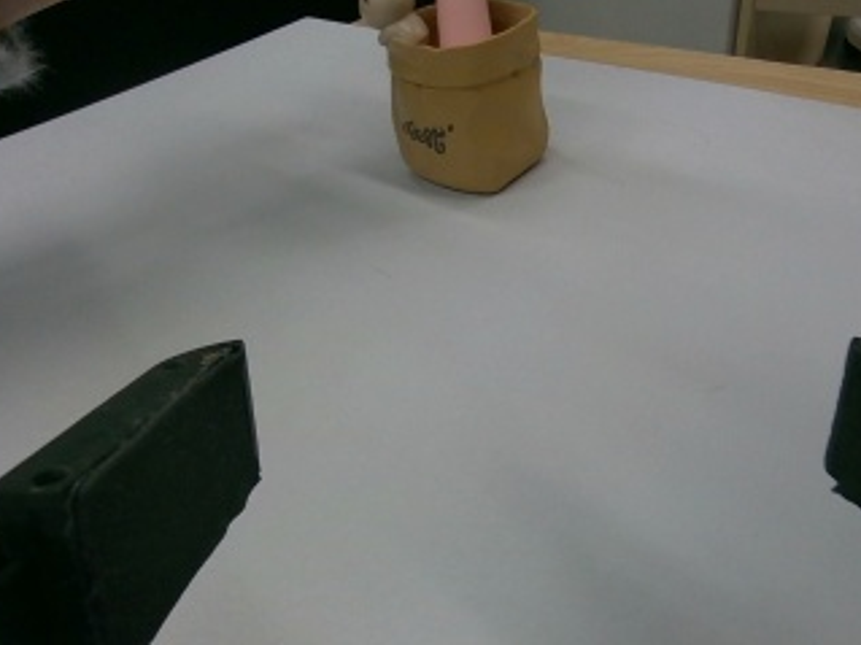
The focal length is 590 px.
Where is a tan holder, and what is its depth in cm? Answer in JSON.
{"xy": [468, 98], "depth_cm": 27.3}
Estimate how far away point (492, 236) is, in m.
0.28
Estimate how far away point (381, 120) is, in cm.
40.3
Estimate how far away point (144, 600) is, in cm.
6.5
